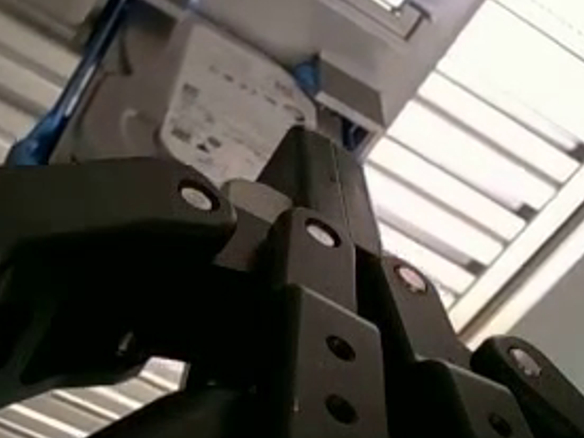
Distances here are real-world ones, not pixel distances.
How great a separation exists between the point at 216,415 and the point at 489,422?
0.032m

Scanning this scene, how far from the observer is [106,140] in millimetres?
245

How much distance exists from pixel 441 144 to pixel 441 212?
0.038 meters

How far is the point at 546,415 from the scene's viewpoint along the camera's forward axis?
108mm

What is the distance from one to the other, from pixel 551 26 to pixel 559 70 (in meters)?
0.021

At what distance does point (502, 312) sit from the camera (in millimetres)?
443

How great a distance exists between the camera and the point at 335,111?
0.348 metres

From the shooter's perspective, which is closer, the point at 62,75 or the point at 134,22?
the point at 134,22

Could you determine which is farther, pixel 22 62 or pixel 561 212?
pixel 561 212

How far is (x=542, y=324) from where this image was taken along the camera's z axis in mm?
1482

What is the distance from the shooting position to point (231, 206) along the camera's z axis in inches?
4.61

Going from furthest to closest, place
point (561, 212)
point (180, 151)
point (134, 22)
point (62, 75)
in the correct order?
point (561, 212) > point (62, 75) > point (134, 22) > point (180, 151)

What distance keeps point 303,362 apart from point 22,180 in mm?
39

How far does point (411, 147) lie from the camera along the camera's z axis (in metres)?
0.394

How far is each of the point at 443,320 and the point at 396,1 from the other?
239mm

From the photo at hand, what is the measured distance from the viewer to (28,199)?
3.68 inches

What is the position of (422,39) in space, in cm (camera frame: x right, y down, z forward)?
(5.5, -7.6, 35.2)

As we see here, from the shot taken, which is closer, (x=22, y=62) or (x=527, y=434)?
(x=527, y=434)

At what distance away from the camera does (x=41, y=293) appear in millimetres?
94

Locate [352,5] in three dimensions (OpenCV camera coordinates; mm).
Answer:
(25, -87, 339)

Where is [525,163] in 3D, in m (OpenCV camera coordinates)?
(0.111, -0.026, 0.399)

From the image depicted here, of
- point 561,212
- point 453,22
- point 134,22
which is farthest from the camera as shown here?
point 561,212

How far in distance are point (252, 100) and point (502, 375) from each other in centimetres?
21.6
